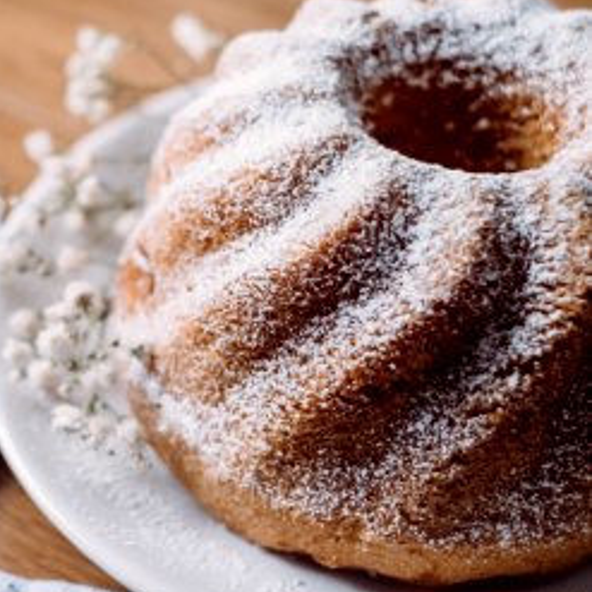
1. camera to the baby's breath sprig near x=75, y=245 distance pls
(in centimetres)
65.0 cm
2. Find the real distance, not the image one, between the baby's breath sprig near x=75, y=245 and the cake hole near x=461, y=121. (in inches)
5.1 in
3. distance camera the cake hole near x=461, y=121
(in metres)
0.593 m
